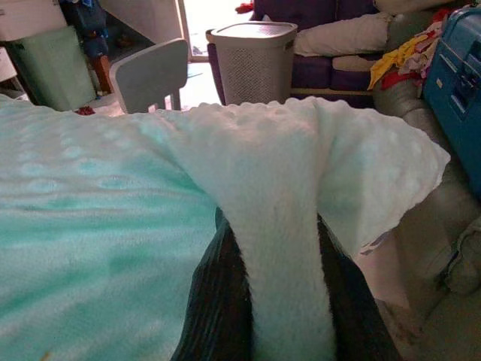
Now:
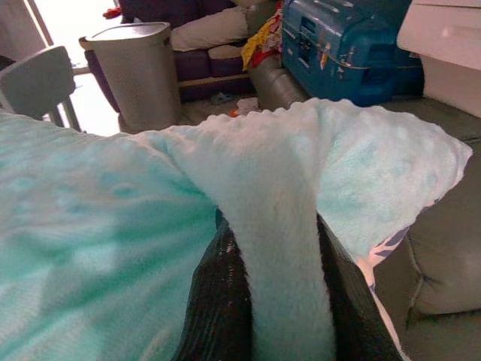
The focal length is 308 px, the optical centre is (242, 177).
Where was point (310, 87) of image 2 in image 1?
[457, 139]
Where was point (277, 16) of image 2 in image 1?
[431, 33]
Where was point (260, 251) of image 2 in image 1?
moved
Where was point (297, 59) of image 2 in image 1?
[450, 97]
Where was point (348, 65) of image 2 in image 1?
out of view
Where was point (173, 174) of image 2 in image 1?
moved
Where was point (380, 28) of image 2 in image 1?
out of view
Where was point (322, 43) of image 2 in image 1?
out of view
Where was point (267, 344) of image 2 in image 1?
on the gripper
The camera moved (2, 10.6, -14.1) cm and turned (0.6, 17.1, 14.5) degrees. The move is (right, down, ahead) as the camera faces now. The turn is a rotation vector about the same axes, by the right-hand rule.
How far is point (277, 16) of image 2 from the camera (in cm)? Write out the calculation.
Same point in image 1: (431, 33)
Lens distortion: small
Without the rotation = (431, 33) rotated by (-0.6, -17.1, -14.5) degrees = (286, 25)
Disparity in x = 286 − 277 = 9 px, too small to triangulate
Depth ≈ 134.9 cm
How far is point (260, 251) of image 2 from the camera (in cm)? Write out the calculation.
Same point in image 1: it moved, so can't triangulate
Depth ≈ 6.4 cm
